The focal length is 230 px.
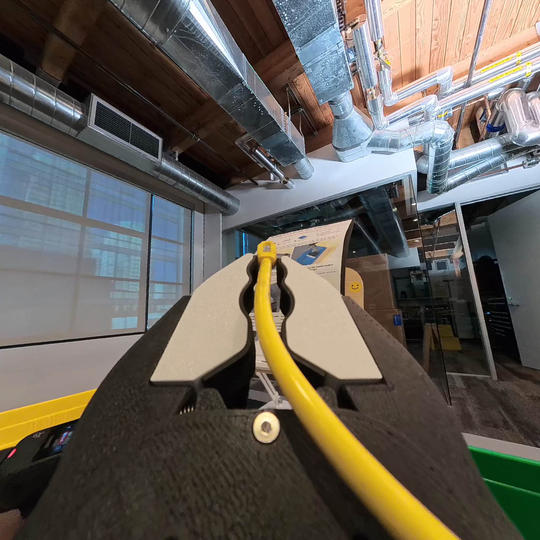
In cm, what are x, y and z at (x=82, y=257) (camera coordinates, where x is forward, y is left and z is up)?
(259.4, 214.6, 14.0)

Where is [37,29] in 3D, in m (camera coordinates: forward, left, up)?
(1.936, 1.989, 2.058)

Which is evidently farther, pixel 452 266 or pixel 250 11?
pixel 452 266

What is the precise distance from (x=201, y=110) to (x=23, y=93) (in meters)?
1.552

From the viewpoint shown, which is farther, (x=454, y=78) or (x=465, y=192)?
(x=465, y=192)

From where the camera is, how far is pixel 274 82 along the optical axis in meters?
2.214

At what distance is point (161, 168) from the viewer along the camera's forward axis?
2696 mm

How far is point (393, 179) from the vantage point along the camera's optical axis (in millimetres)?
2633

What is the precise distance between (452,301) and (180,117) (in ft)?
17.472

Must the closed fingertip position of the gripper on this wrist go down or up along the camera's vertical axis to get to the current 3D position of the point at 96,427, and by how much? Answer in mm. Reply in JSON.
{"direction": "down", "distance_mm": 44}

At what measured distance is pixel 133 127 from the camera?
7.568 ft

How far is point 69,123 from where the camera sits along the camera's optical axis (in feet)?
6.623

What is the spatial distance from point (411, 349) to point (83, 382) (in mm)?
4585

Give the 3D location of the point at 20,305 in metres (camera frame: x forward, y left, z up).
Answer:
(2.132, 2.348, -0.335)

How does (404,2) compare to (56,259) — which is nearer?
(404,2)

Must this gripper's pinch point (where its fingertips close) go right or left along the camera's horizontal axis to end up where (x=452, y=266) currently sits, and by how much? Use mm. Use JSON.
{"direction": "right", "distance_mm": 3092}

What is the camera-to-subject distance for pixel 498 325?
12.420 ft

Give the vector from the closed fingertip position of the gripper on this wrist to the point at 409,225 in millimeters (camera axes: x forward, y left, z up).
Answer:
(4051, -2577, 808)

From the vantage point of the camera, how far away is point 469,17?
201.4 cm

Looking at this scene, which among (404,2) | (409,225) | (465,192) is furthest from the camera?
(409,225)

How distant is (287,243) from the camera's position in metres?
0.667

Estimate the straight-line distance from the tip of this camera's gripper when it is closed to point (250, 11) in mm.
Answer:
2815

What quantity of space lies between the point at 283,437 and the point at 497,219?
5226 millimetres

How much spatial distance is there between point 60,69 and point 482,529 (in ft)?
10.733

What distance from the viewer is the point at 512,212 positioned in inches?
134.24

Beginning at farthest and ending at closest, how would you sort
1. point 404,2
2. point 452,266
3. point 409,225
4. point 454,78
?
point 409,225 → point 452,266 → point 454,78 → point 404,2

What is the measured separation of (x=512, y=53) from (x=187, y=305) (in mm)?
3788
